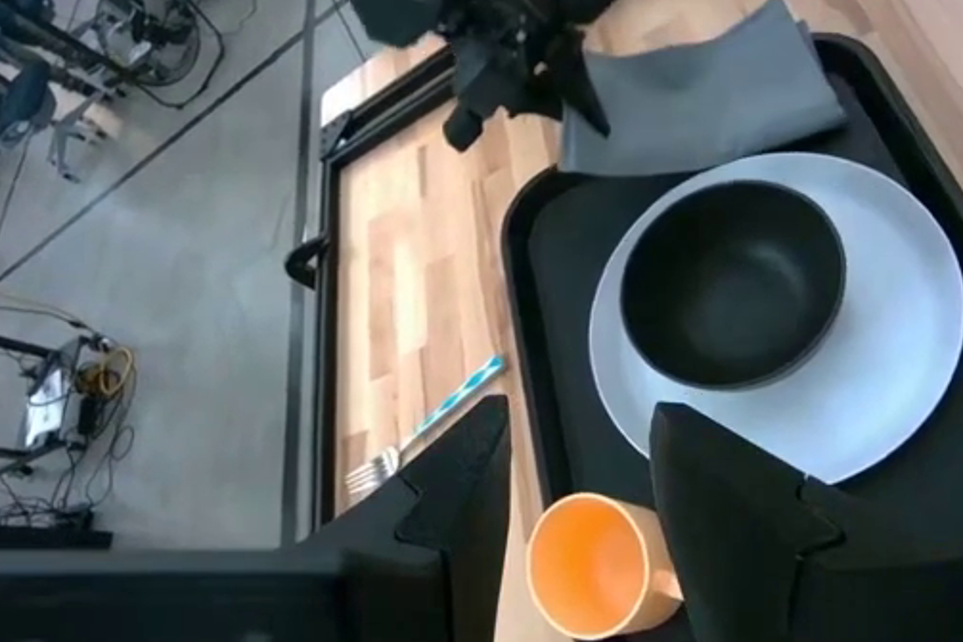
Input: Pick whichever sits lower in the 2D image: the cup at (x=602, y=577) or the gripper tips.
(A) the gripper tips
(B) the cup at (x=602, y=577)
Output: (B)
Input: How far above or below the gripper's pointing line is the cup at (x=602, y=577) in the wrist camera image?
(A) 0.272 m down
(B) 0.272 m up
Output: (A)
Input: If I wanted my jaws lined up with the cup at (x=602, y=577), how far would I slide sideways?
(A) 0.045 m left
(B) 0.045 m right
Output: (B)
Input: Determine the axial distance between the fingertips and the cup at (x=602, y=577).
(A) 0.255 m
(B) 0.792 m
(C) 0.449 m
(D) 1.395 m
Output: (A)
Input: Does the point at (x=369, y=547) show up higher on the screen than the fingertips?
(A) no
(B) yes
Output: (A)
